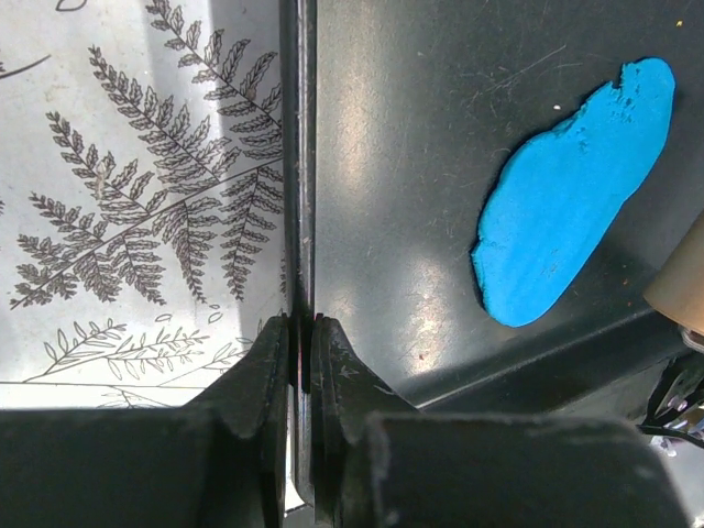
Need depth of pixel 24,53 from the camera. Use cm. About 9.7 cm
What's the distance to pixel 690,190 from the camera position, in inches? About 10.4 in
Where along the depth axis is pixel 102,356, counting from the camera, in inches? About 5.6 in
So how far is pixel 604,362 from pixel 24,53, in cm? About 31.1 cm
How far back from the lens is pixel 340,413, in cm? About 7.3 cm
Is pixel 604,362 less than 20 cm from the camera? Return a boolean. False
